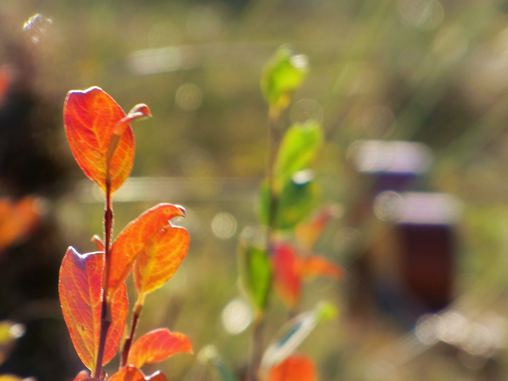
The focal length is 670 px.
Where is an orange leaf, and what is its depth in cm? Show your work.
Position in the image: (90, 306)
Edges: (72, 248), (103, 363)
Span in pixels = sqrt((103 - 72)**2 + (363 - 248)**2) = 119 px
Physical span ~ 2.7 cm
Distance from the camera = focal length * physical span / span in pixels = 670 * 2.7 / 119 = 15.2 cm
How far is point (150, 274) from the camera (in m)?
0.153
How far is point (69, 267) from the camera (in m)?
0.146
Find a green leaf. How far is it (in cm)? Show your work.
Position in the image: (296, 151)
Edges: (274, 189), (315, 122)
Span in pixels = sqrt((315 - 274)**2 + (189 - 122)**2) = 79 px
Physical span ~ 2.6 cm
Distance from the camera = focal length * physical span / span in pixels = 670 * 2.6 / 79 = 22.1 cm
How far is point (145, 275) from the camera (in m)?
0.153
